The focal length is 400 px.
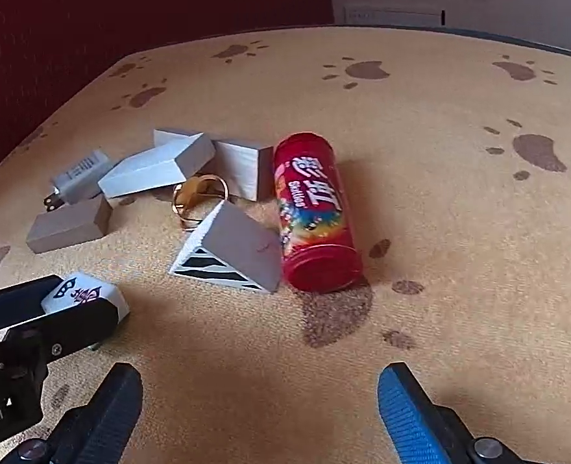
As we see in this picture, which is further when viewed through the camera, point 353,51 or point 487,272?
point 353,51

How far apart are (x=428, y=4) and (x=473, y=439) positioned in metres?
1.62

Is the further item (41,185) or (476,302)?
(41,185)

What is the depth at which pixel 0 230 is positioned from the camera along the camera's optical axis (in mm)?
267

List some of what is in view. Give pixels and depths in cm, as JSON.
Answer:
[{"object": "red can", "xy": [316, 215], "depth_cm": 17.2}]

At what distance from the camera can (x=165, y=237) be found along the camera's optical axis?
0.22m

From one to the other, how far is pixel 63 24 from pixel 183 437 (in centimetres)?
53.4

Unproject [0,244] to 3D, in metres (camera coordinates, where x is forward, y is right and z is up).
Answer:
(0.254, -0.221, -0.005)

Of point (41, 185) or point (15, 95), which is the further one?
point (15, 95)

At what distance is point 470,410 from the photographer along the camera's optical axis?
128mm

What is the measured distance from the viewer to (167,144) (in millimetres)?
234

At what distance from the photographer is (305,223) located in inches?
6.70

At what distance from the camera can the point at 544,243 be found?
0.17 metres

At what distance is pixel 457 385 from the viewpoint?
13.6 centimetres

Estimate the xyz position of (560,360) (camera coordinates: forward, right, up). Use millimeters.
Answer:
(132, 116, -50)

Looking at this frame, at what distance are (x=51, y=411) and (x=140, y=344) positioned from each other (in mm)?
57

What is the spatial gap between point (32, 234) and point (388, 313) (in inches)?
8.95

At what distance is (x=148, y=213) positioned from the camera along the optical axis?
0.24 m
